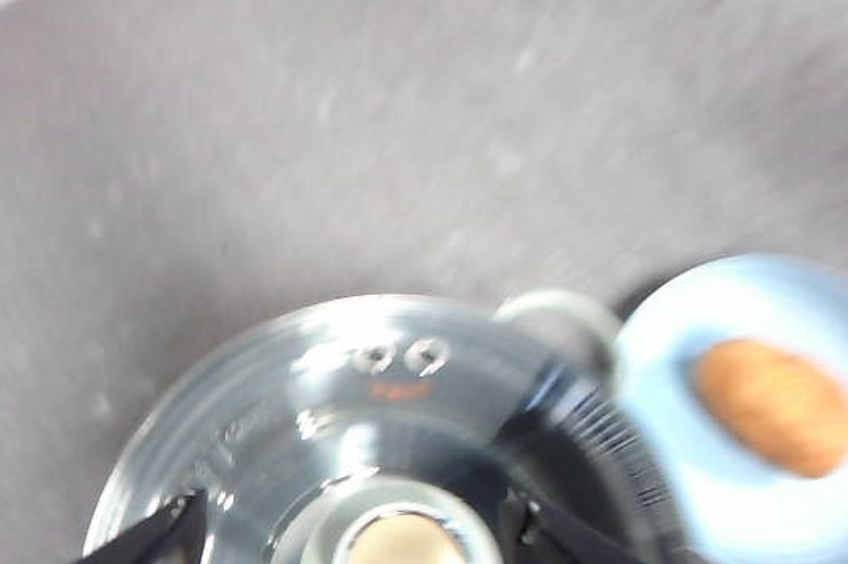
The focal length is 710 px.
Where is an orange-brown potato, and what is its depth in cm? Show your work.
Location: (769, 394)
Edges: (744, 443), (807, 361)
Apparent span = √((807 − 744)² + (443 − 361)²) = 103 px
Actual span ≈ 5.7 cm
Depth = focal length × actual span / apparent span = 710 × 5.7 / 103 = 39.3 cm
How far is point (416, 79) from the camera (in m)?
0.54
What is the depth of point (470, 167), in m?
0.51
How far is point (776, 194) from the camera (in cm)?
50.2
